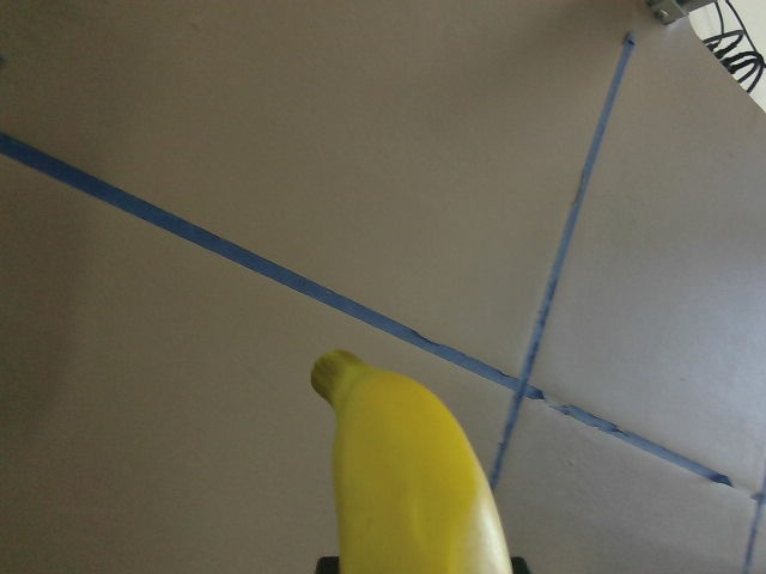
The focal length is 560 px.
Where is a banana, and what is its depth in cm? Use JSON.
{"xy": [415, 508], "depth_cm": 12.4}
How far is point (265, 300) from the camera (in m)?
0.35
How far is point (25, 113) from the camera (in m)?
0.28
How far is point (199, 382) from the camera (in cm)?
33.1
